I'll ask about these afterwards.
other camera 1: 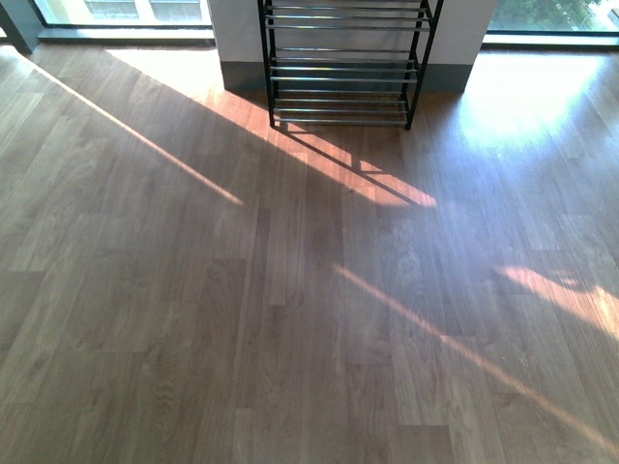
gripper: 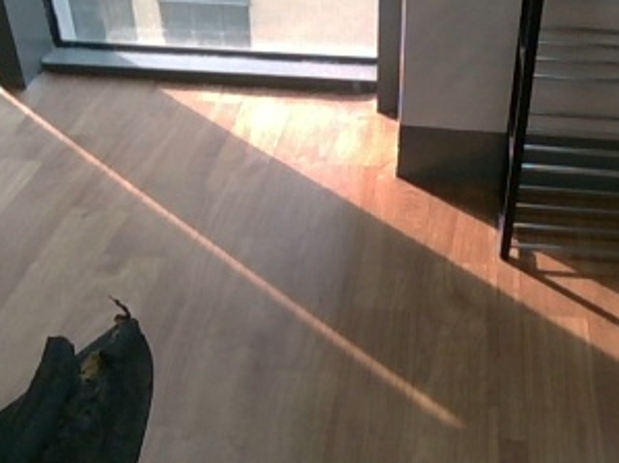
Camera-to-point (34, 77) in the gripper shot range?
6.2 feet

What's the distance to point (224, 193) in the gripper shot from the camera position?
4.8 feet

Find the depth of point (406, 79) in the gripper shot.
4.4 feet

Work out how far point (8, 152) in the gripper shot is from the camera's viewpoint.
5.2 feet

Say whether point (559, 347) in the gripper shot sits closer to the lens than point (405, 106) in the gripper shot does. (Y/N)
Y

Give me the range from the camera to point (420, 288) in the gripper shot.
4.0 feet

